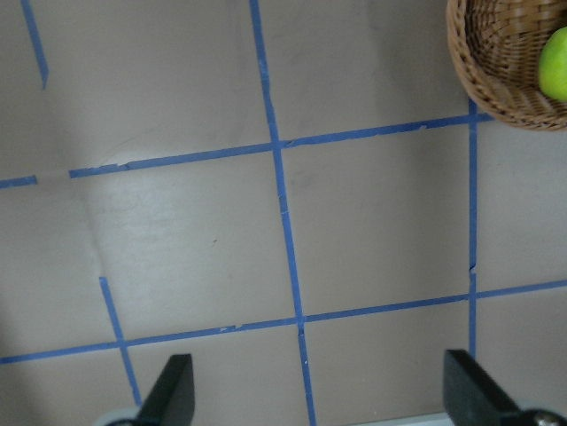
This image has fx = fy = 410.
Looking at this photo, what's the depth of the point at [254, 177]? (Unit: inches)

about 19.7in

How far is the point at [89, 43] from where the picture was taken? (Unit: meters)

about 0.448m

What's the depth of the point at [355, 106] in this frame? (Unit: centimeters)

about 48.0cm

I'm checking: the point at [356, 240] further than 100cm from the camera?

no

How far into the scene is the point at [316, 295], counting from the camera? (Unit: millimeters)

about 552mm

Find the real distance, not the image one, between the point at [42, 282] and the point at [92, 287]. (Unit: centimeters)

about 6.3cm

